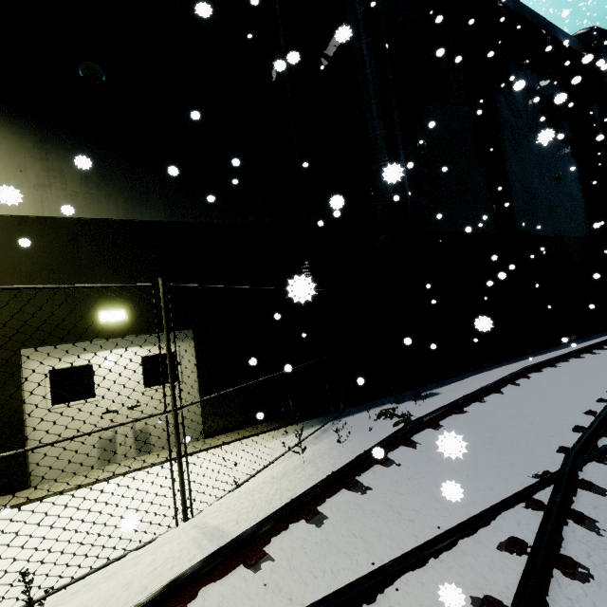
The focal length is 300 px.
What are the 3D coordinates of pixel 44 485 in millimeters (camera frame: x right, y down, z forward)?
(-4681, 3277, 5477)

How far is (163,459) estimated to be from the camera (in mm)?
5980

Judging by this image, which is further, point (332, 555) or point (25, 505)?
point (25, 505)

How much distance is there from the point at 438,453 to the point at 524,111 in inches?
716

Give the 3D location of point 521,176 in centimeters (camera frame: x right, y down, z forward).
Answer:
(1019, -593, 1421)

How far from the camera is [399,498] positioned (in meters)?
3.46

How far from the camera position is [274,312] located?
7.87 meters

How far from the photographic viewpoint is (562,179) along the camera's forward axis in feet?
52.9

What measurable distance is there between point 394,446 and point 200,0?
11358mm

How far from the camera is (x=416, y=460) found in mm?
4273

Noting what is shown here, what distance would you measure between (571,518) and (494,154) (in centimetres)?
1445

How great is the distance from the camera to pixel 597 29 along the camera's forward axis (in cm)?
1630

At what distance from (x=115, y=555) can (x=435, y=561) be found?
3.49 m

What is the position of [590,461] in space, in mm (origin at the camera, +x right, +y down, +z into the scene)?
(3390, 1866, 3586)

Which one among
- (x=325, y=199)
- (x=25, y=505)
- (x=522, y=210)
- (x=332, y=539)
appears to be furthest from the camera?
(x=522, y=210)

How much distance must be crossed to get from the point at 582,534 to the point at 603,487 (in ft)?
3.13

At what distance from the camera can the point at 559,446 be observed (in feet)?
13.3

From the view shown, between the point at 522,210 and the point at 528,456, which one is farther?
the point at 522,210

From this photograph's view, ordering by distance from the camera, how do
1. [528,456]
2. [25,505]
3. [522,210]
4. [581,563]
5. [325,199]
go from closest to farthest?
[581,563]
[528,456]
[25,505]
[325,199]
[522,210]

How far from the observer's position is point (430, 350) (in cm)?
1026

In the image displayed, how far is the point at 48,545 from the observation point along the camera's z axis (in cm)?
383

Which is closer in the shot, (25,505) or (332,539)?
(332,539)

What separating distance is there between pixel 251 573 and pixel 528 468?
3365mm
